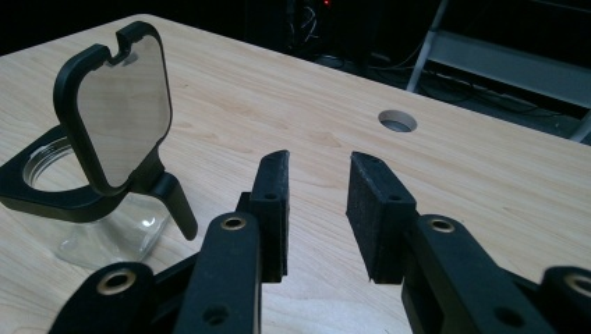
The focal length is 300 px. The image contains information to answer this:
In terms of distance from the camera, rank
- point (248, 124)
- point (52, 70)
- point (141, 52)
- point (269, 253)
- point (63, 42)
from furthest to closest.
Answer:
1. point (63, 42)
2. point (52, 70)
3. point (248, 124)
4. point (141, 52)
5. point (269, 253)

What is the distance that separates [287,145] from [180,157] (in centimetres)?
11.5

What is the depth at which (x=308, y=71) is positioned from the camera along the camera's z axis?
47.1 centimetres

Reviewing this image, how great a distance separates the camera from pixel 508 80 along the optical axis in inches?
54.59

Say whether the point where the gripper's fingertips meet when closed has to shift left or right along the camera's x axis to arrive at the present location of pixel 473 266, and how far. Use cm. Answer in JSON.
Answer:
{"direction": "right", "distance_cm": 2.5}

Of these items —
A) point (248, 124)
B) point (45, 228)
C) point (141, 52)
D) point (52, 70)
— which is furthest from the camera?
point (52, 70)

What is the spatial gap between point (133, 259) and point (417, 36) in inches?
72.44

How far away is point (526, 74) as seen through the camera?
1.339m

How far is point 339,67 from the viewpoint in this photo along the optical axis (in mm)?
1890

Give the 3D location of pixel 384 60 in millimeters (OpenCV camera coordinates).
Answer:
(559, -668, 1898)

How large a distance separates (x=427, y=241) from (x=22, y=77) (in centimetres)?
54.1

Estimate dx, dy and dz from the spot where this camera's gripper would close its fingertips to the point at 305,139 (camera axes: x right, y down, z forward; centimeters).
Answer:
(0.4, -3.8, 23.7)

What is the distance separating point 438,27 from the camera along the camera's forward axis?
1414mm

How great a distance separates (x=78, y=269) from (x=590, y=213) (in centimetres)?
45.9

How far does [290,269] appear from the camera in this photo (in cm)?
23.4

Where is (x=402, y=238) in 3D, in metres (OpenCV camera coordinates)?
(0.027, 0.018, 0.077)

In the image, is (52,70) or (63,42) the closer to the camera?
(52,70)

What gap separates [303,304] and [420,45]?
1810 mm

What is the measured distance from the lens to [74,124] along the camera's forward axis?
0.385ft

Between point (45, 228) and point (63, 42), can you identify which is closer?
point (45, 228)

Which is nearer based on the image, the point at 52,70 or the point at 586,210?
the point at 586,210

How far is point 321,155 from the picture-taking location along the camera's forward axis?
0.332 meters

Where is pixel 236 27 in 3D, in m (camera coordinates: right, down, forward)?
(-0.285, -0.679, 1.467)

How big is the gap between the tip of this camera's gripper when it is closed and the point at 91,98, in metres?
0.098

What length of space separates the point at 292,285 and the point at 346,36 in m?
1.719

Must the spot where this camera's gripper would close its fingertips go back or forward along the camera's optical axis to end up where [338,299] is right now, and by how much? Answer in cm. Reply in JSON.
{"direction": "forward", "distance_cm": 10.7}

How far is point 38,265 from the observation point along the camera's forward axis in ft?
0.730
